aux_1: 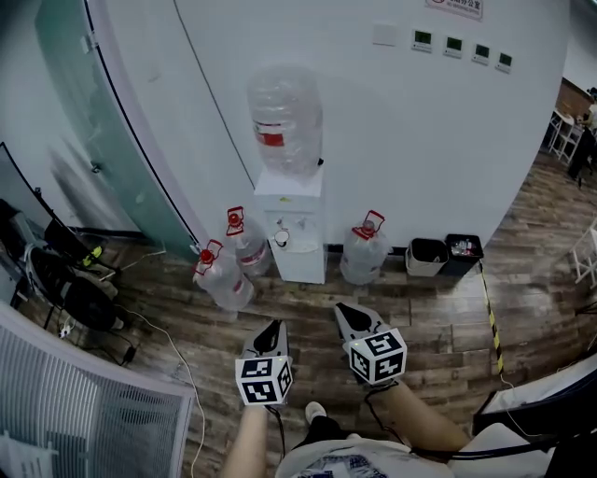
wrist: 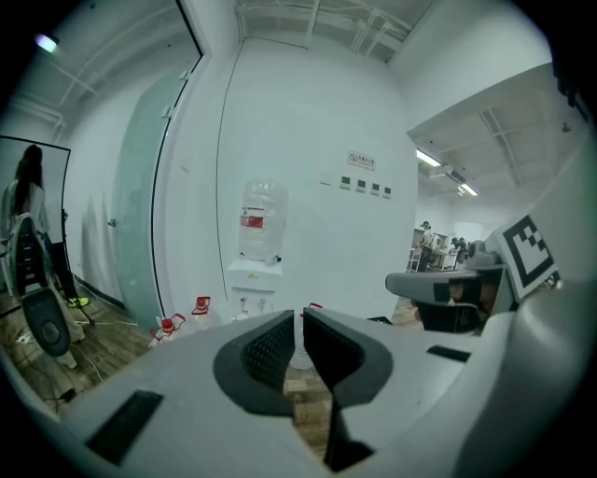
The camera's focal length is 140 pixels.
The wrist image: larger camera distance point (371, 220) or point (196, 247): Point (371, 220).
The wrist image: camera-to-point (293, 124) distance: 88.5 cm.
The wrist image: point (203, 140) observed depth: 78.3 cm.
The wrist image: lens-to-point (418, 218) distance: 357.3 cm.
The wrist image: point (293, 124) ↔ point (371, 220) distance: 97.2 cm.
